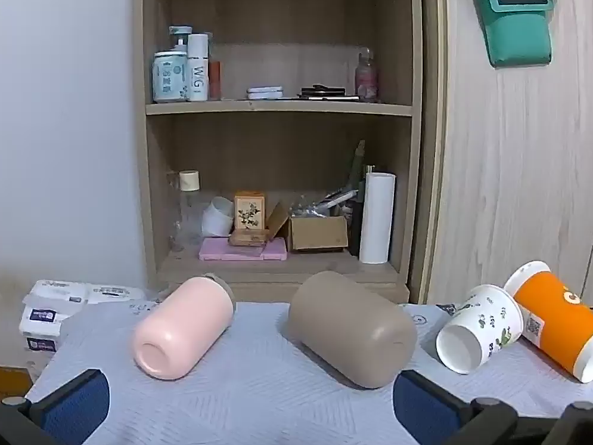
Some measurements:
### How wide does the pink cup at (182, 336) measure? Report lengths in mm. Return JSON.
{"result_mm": 61}

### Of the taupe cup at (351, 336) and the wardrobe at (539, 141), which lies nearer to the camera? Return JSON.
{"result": "taupe cup"}

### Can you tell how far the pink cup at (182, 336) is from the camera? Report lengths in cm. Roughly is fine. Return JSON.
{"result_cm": 37}

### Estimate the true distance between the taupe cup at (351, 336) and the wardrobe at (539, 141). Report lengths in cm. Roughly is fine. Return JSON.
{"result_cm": 58}

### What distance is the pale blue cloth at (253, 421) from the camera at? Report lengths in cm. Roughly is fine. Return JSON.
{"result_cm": 33}

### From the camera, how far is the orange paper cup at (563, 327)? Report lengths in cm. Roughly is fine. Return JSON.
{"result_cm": 36}

